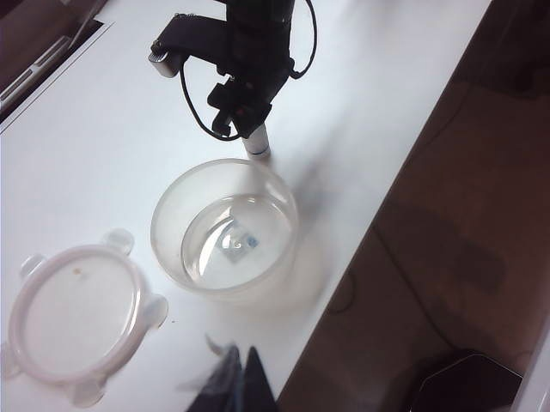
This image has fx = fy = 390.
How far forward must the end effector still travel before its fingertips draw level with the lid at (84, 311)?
Something like 27.4 centimetres.
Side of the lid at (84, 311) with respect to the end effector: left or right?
Easy: left.
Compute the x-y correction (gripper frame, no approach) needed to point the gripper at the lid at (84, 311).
It's 22.4 centimetres to the left and 24.8 centimetres down.
